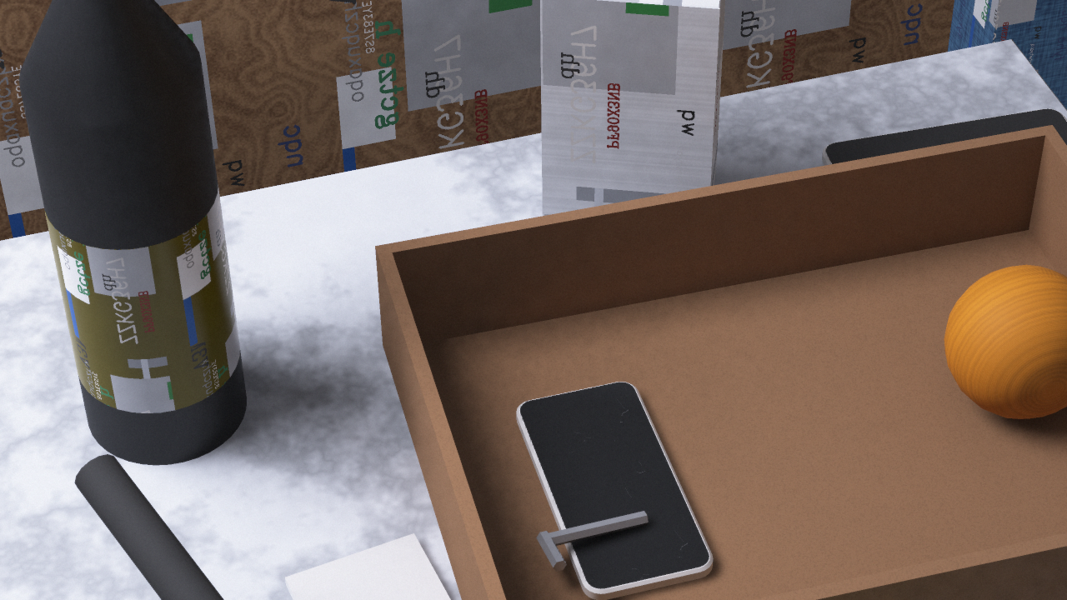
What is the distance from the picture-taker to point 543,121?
133.8 centimetres

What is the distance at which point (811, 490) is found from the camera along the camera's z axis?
1221 millimetres

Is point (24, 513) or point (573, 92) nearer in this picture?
point (24, 513)

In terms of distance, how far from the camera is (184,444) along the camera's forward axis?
1.24 meters

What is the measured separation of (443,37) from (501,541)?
17.15 inches

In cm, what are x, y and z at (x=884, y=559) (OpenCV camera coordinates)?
(18.0, 13.4, 118.5)

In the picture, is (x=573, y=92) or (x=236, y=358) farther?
(x=573, y=92)

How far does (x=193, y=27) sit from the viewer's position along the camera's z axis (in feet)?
4.75

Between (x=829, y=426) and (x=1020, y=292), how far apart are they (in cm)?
12.7

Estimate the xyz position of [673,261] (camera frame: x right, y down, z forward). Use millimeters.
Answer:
(80, -22, 1316)

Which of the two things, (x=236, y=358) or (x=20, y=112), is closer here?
(x=236, y=358)

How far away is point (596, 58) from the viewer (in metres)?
1.30

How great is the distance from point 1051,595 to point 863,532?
116 mm

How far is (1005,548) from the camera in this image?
3.591 ft

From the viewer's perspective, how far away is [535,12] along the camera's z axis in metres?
1.52

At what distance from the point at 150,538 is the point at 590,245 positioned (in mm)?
362

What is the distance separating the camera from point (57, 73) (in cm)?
108.5
